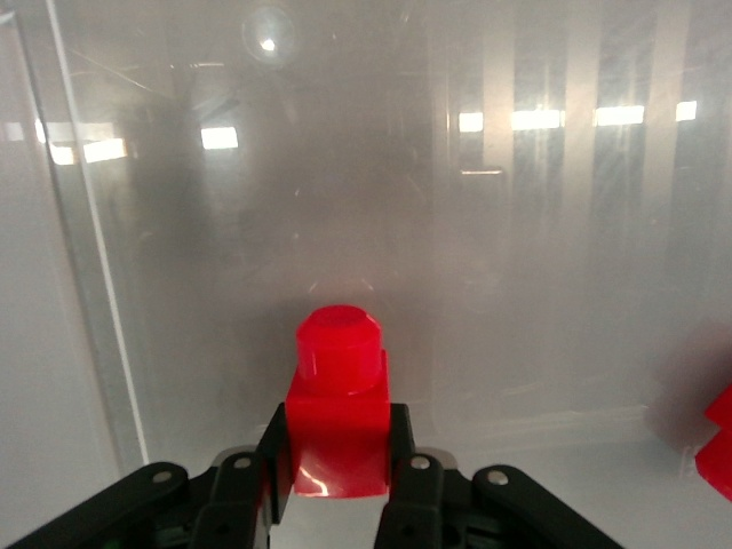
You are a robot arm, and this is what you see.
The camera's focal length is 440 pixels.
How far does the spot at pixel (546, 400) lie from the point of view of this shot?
roughly 17.4 cm
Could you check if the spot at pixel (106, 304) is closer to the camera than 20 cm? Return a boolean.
true
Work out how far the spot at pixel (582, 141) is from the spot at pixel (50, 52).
roughly 17.3 cm
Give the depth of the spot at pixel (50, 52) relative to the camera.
roughly 13.6 cm
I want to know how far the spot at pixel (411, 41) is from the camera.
roughly 14.0 cm
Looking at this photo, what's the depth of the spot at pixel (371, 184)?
roughly 15.0 cm
